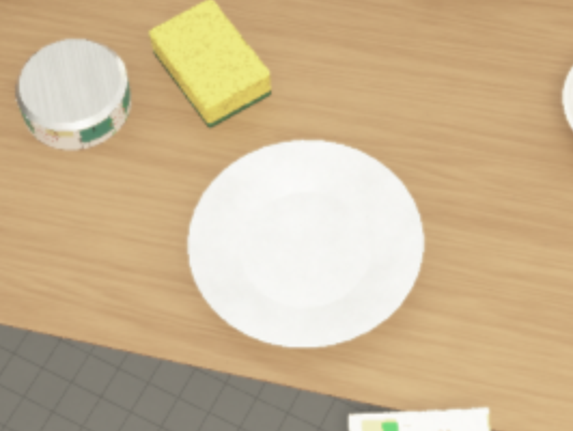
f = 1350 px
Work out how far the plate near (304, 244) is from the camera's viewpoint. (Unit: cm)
around 97 cm
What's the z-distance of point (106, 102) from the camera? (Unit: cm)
around 100 cm
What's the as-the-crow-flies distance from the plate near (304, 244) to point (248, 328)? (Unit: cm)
around 8 cm
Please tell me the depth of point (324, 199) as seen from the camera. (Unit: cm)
around 99 cm
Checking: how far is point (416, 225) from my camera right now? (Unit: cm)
around 96 cm
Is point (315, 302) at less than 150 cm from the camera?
yes
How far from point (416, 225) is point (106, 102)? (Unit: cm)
around 25 cm
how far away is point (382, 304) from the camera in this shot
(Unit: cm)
around 93 cm
